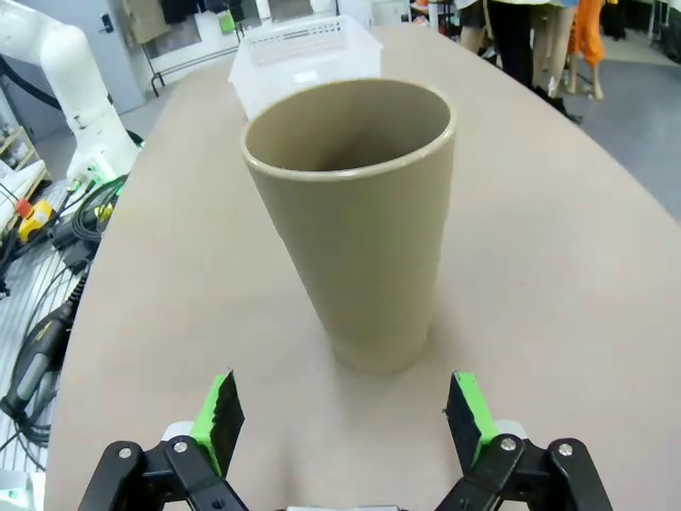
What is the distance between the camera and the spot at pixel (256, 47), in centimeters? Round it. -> 65
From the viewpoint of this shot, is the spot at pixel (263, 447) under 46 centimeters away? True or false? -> True
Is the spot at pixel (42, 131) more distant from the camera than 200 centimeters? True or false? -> True
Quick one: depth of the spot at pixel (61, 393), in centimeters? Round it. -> 26
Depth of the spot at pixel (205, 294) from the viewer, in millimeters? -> 306
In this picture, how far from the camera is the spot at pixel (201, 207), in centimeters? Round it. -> 39
